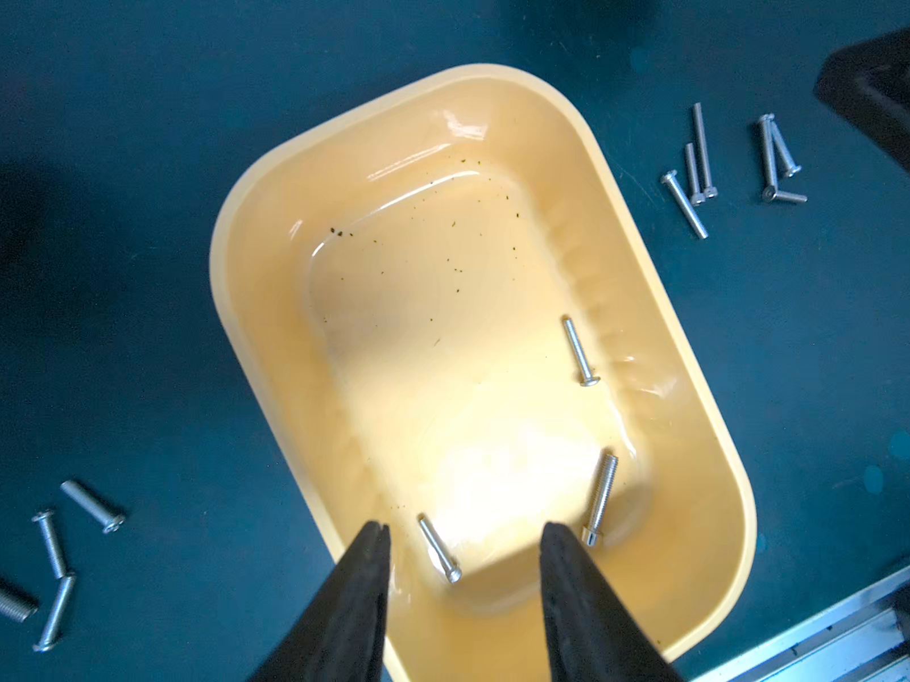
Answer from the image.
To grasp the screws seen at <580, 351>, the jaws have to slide right.
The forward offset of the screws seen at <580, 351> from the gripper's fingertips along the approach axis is 12.6 centimetres.
